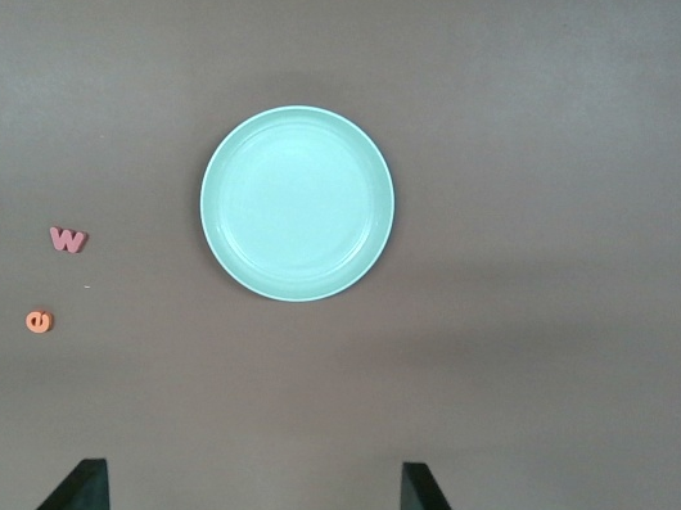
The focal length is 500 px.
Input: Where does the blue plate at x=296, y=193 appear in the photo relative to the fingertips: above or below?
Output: above
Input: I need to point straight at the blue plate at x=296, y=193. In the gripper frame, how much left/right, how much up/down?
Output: right: 1.8 cm, up: 12.1 cm
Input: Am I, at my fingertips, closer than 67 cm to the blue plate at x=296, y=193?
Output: yes
